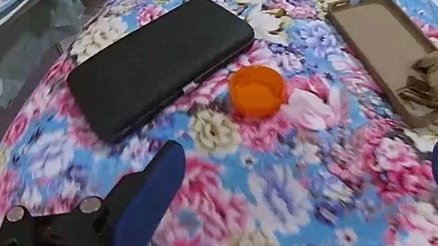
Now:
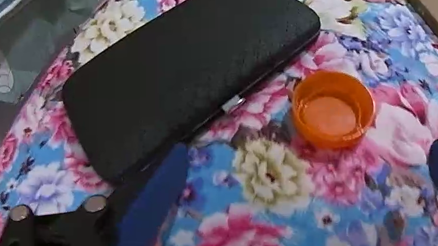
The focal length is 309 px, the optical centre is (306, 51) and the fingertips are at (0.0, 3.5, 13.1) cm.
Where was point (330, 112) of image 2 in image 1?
[256, 93]
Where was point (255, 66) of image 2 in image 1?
[206, 62]
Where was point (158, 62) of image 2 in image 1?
[139, 59]
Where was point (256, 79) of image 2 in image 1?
[206, 70]
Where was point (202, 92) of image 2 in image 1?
[169, 79]
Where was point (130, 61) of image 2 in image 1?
[118, 59]
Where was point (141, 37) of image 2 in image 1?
[125, 42]
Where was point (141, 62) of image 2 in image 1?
[126, 59]
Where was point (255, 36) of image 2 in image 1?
[207, 42]
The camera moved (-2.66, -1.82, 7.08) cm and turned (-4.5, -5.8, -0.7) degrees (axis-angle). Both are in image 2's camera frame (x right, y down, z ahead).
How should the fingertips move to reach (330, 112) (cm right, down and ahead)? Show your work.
In image 1: (256, 93)
Lens distortion: small
Without the rotation = (256, 93) rotated by (4.5, 5.8, 0.7) degrees = (288, 68)
Shift in y = 68 - 112 = -44 px
Pixels from centre = 68 - 51 = 17 px
Depth = (focal length * move down - pixels from centre * move ahead) / shift = (309 * (-1.82) - 17 * 7.08) / (-44) = (-562.38 - 120.36) / (-44) = -682.74 / (-44) = 15.5 cm
Right of the camera = (x - centre x) * depth / focal length = (330 - 306) * 15.5 / 309 = 1.2 cm
Down from the camera = (y - centre y) * depth / focal length = (112 - 51) * 15.5 / 309 = 3.1 cm
From the fingertips = (right, down, depth) - fingertips = (1.2, 3.1, 15.5) - (0.0, 3.5, 13.1) = (1.2, -0.4, 2.4) cm
Would closing now pinch that exact spot? no
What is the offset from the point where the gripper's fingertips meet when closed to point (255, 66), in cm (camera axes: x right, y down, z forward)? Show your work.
In image 1: (206, 62)
Lens distortion: small
Without the rotation = (206, 62) rotated by (4.5, 5.8, 0.7) degrees = (240, 37)
Shift in y = 37 - 66 = -29 px
Pixels from centre = 37 - 51 = -14 px
Depth = (focal length * move down - pixels from centre * move ahead) / shift = (309 * (-1.82) - (-14) * 7.08) / (-29) = (-562.38 - (-99.12)) / (-29) = -463.26 / (-29) = 16.0 cm
Right of the camera = (x - centre x) * depth / focal length = (255 - 306) * 16.0 / 309 = -2.6 cm
Down from the camera = (y - centre y) * depth / focal length = (66 - 51) * 16.0 / 309 = 0.8 cm
From the fingertips = (right, down, depth) - fingertips = (-2.6, 0.8, 16.0) - (0.0, 3.5, 13.1) = (-2.6, -2.7, 2.9) cm
Would closing now pinch that exact spot? no
